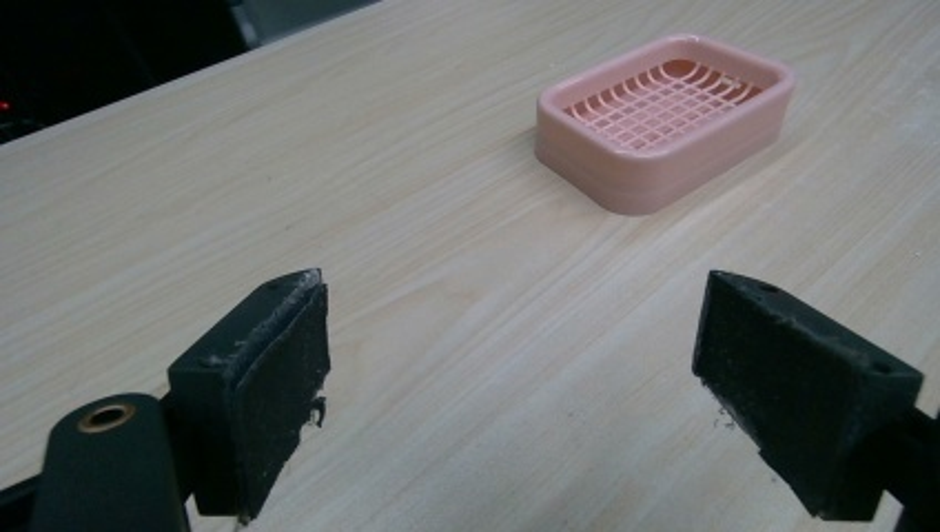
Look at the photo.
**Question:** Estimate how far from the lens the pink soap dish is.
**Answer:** 0.27 meters.

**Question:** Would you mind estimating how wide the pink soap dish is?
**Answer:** 0.13 meters.

